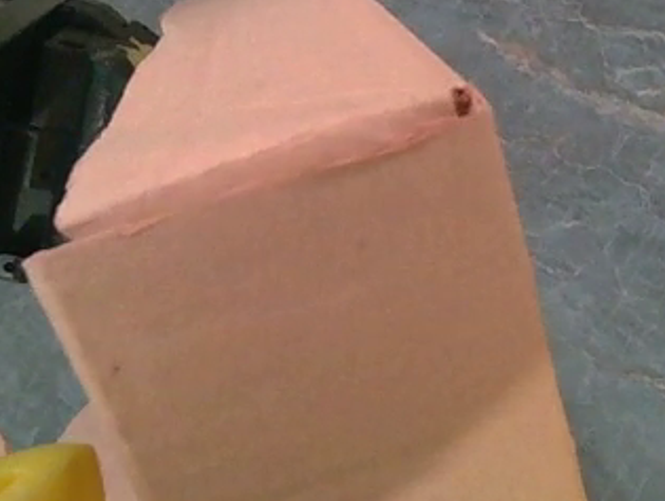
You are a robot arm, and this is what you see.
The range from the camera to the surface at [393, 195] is 7.1 cm.
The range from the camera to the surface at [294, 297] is 7.2 cm.
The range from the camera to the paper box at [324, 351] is 7.5 cm.
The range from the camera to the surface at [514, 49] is 34.8 cm.
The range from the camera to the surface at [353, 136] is 6.9 cm.
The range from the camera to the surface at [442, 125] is 7.0 cm.
